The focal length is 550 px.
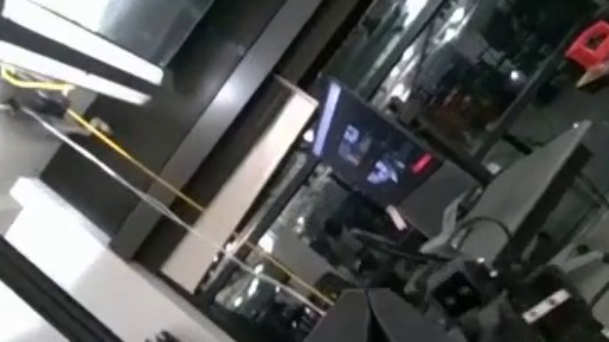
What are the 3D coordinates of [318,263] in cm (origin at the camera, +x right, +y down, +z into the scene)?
(10.4, 65.4, 379.3)

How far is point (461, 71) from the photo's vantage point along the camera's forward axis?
146.48 inches

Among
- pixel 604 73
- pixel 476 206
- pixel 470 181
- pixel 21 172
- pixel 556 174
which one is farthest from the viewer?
pixel 21 172

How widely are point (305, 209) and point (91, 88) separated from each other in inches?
74.13

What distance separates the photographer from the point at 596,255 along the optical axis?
2.915 meters

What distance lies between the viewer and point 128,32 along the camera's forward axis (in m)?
2.867

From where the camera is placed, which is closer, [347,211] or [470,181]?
[470,181]

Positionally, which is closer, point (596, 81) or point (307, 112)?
point (596, 81)

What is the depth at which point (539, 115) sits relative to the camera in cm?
377.7

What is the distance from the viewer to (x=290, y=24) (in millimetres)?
3545

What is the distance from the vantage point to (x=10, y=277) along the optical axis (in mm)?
711

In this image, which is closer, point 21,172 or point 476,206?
point 476,206

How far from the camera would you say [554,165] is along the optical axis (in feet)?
3.933

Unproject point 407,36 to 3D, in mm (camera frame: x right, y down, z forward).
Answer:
(697, -895, 3715)

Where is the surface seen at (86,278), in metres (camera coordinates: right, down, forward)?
(-1.443, 0.718, 3.599)

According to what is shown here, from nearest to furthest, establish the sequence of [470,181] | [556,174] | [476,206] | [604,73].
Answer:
[556,174], [476,206], [470,181], [604,73]

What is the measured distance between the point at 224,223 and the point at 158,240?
478 millimetres

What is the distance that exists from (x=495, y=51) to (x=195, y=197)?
7.381 feet

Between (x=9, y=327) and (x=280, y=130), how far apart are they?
1983 mm

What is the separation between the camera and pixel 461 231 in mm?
1483

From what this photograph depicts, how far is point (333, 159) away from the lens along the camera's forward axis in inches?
62.50

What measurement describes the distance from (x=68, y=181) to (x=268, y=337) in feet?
5.770

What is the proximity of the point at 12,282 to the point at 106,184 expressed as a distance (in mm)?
3147
